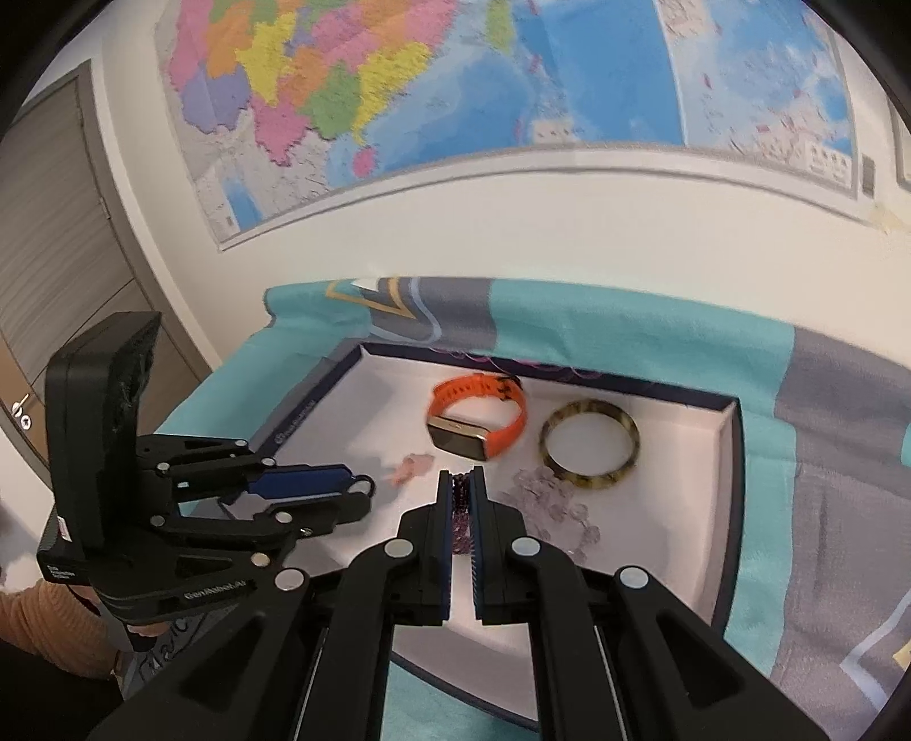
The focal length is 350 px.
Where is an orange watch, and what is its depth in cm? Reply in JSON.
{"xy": [460, 438], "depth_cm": 20.7}
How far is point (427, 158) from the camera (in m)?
0.246
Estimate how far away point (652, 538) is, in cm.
14.7
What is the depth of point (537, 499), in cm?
17.5
